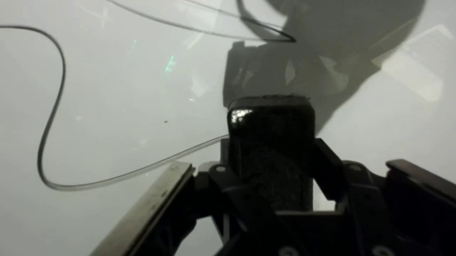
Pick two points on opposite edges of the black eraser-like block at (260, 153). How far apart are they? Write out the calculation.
Real size ≈ 4.7 cm
Opposite edges: (228, 153), (310, 153)
Size in the image = 310 − 228 = 82 px
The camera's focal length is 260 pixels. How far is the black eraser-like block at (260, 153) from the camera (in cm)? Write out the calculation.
Depth = focal length × real size / size in the image = 260 × 4.7 / 82 = 14.9 cm
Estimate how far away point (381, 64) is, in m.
0.27
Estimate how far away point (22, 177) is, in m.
0.29
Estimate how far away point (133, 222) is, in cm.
8.7
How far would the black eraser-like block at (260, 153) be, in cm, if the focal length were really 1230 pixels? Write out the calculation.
Depth = focal length × real size / size in the image = 1230 × 4.7 / 82 = 70.5 cm
